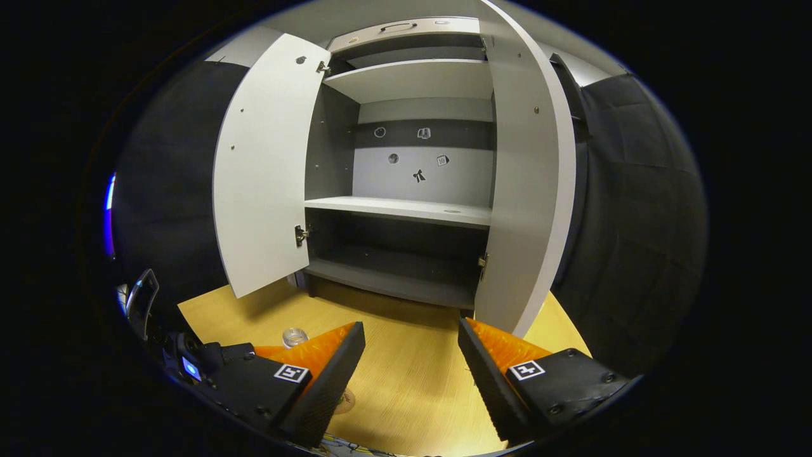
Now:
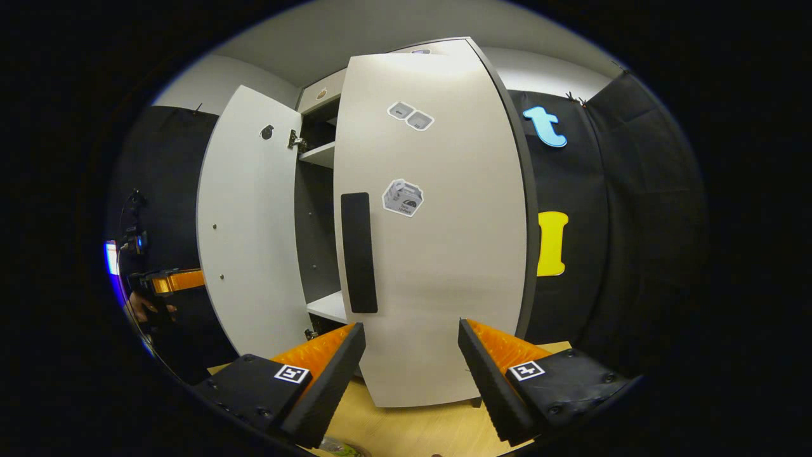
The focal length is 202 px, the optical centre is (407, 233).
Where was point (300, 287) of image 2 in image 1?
[302, 186]
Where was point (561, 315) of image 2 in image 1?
hidden
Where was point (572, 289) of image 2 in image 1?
hidden
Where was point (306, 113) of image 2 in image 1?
[335, 52]
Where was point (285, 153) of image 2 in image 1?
[313, 76]
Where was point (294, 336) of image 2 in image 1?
[286, 235]
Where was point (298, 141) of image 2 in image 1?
[325, 68]
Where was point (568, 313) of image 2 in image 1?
hidden
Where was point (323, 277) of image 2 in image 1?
[322, 182]
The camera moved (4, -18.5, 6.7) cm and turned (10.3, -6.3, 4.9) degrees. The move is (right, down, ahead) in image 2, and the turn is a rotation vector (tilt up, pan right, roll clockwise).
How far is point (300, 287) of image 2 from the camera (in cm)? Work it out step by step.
Match in image 1: (302, 186)
Lens distortion: too large to triangulate
Estimated depth ≈ 43.5 cm
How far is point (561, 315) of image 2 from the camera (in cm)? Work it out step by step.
Match in image 1: hidden, so can't triangulate
Estimated depth ≈ 66.7 cm
